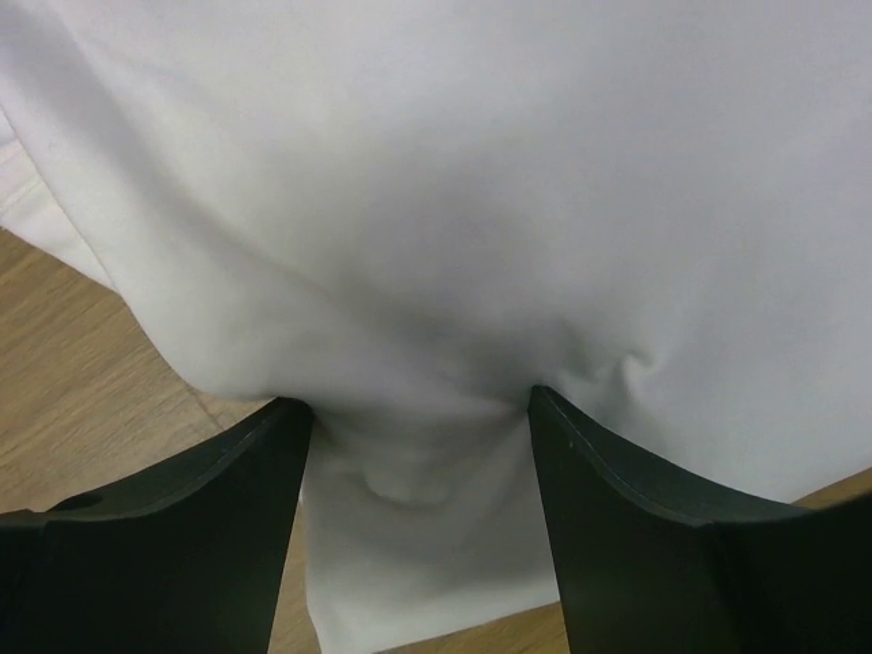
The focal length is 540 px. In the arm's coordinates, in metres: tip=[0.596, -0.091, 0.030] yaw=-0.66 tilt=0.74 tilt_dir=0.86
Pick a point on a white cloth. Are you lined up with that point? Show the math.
White cloth: pixel (391, 214)
Going straight down, the gripper lands at: (417, 400)
Error right in the image ≈ -0.006 m
Error up in the image ≈ 0.050 m
Image right, in the arm's axes = (cos(yaw), sin(yaw)) = (cos(-0.66), sin(-0.66)) = (0.790, -0.613)
Image up, in the arm's axes = (-sin(yaw), cos(yaw)) = (0.613, 0.790)
Move = error right × image right + error up × image up = -0.006 × (0.790, -0.613) + 0.050 × (0.613, 0.790) = (0.026, 0.043) m
Goal = tip + move = (0.596, -0.091) + (0.026, 0.043) = (0.622, -0.048) m
Length of the move = √(0.026² + 0.043²) = 0.050 m
Lined up (within 0.02 m)? 0.050 ≥ 0.02, so no
